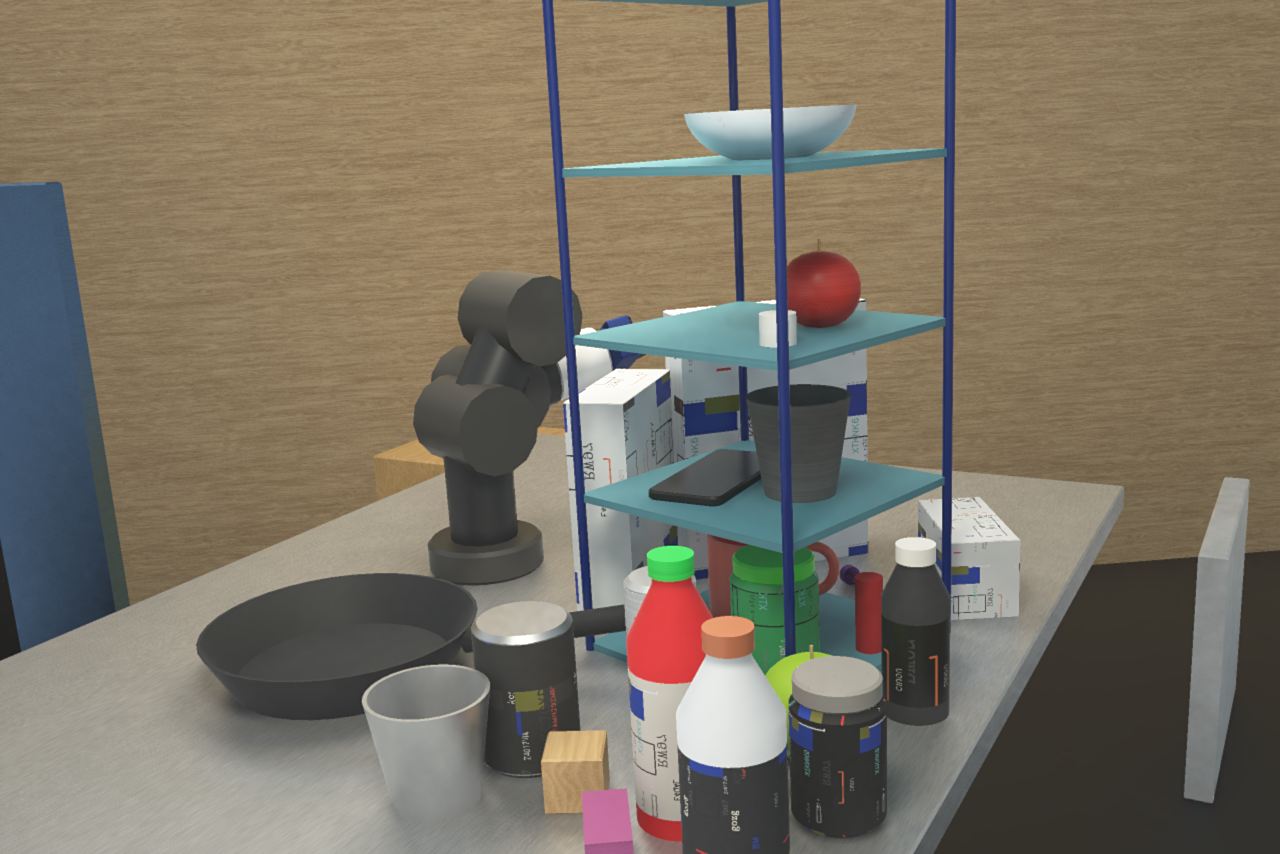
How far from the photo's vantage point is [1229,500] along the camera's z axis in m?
2.60

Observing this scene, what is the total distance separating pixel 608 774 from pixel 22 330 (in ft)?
6.12

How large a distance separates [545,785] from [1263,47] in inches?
131.26

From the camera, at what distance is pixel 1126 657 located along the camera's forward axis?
10.018ft

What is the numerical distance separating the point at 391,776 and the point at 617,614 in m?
0.24

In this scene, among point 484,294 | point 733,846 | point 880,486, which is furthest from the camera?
point 484,294

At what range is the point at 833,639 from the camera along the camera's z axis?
107.8 cm

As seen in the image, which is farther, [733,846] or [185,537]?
[185,537]

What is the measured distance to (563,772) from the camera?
0.83 m

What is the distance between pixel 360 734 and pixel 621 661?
0.23 m

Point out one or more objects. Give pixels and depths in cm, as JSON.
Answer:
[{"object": "cup", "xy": [807, 439], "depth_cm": 98.8}, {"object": "block", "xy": [607, 822], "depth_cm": 76.8}]

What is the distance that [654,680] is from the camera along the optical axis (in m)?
0.78

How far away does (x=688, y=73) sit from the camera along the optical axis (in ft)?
10.67

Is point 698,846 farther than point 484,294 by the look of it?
No

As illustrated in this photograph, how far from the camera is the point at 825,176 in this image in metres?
3.34

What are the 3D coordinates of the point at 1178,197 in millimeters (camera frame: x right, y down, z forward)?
(1505, -641, 3434)

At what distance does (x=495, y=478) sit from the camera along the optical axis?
127.5 centimetres

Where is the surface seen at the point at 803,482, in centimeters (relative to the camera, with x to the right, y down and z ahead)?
(13.3, 4.5, 100.3)
